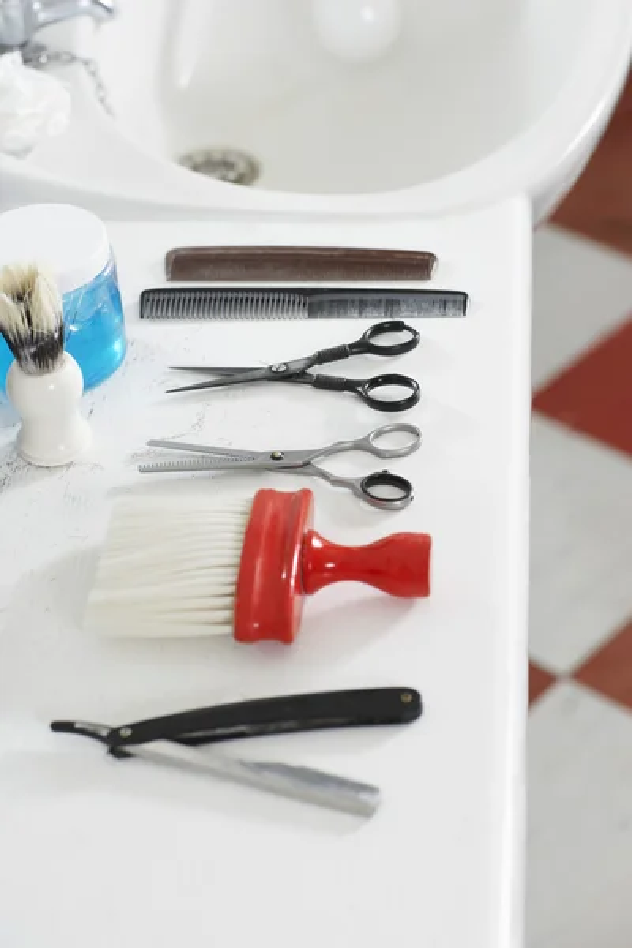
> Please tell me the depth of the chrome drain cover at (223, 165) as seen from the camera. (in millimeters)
around 1387 mm
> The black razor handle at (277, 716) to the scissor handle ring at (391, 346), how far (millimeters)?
around 261 mm
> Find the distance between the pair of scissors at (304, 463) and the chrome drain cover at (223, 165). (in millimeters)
around 474 mm
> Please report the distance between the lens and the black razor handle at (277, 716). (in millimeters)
around 856 mm
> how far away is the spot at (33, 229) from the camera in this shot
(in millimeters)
around 1006 mm
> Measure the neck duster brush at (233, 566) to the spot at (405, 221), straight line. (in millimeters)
around 306 mm
